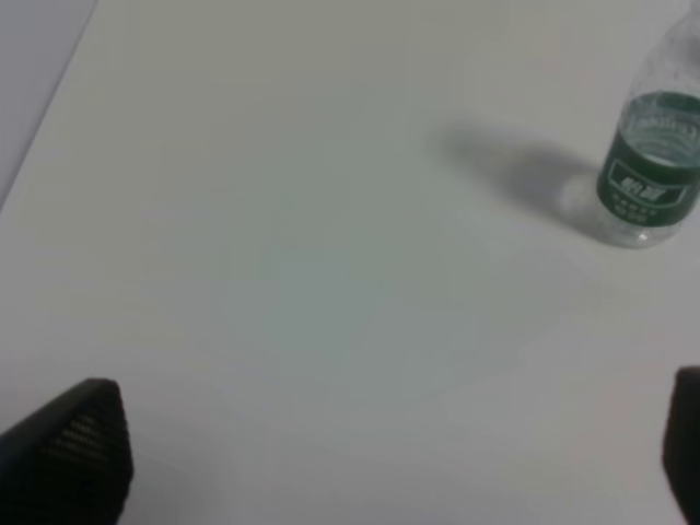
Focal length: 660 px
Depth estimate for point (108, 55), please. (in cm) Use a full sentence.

From the lens, point (108, 55) is about 55.7 centimeters away.

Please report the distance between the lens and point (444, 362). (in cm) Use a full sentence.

Point (444, 362) has a depth from the camera of 38.9 centimeters.

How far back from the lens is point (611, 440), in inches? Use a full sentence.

The camera sees point (611, 440) at a depth of 14.1 inches.

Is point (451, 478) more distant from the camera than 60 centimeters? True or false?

False.

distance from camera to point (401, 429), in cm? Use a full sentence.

From the lens, point (401, 429) is about 36.8 centimeters away.

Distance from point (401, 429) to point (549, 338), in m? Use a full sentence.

A string stretched from point (549, 338) to point (401, 429) would measure 0.104 meters.

